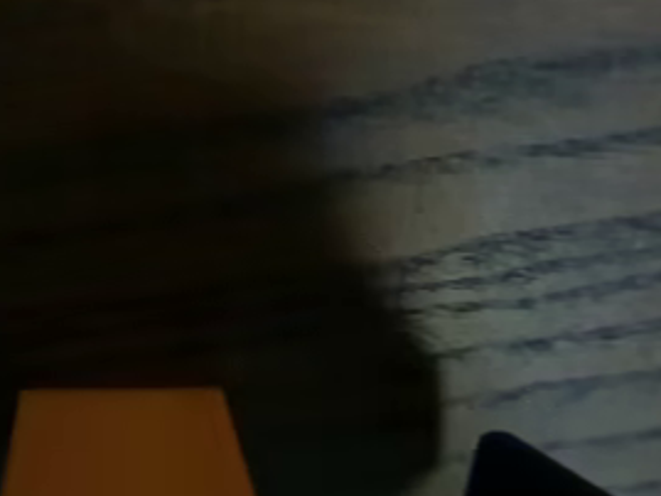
Prompt: Is the separation between the surface at (426, 195) and the camera under 2.1 in? (Y/N)
Response: N

Prompt: Camera-to-surface at (212, 480) range? Measure in inches. Roughly is fine.
Response: The surface at (212, 480) sits about 3 in away.

Prompt: So how far away from us is the surface at (266, 381) in this picture? Measure in inches. Roughly is fine.
Response: Depth: 4 in.

Prompt: Give the depth of the surface at (84, 364) relative to the camera. Measure in inches. Roughly is fine.
Response: 4 in from the camera.

Prompt: Compute the depth of the surface at (605, 160) in camera coordinates. Measure in inches. Roughly is fine.
Response: It's roughly 4 in from the lens.

Prompt: Is distance camera to the surface at (379, 450) smaller than 7.8 in? (Y/N)
Response: Y

Prompt: Estimate depth: the surface at (261, 141). Measure in inches. Roughly is fine.
Response: The surface at (261, 141) sits about 4 in away.

Prompt: Estimate how far the surface at (426, 195) lies from the surface at (605, 160) in the physical scene. Measure in inches. Roughly is fine.
Response: Just about 1 in.

